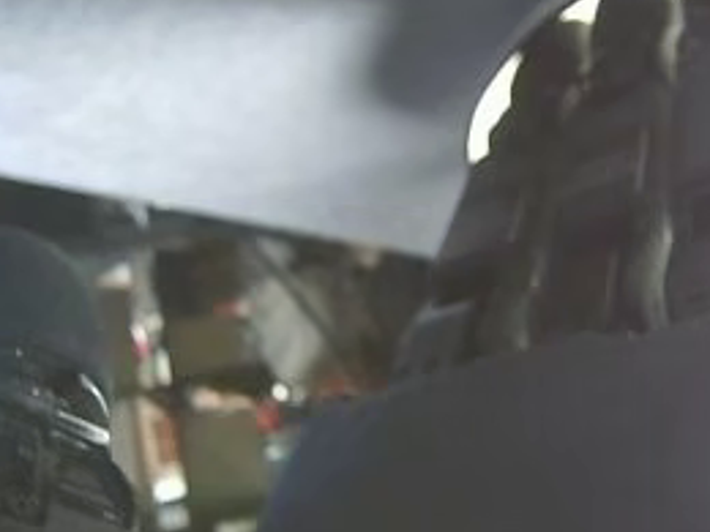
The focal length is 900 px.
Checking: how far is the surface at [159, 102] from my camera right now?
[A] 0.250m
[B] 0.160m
[A]

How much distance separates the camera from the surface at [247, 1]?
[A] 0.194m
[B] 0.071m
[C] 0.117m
[A]

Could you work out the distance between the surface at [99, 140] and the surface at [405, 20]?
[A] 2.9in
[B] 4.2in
[B]

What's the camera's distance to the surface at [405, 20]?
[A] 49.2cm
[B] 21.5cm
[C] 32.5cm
[B]

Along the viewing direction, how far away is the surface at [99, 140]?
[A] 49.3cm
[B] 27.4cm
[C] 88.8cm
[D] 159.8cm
[B]

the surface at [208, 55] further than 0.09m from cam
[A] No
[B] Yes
[B]

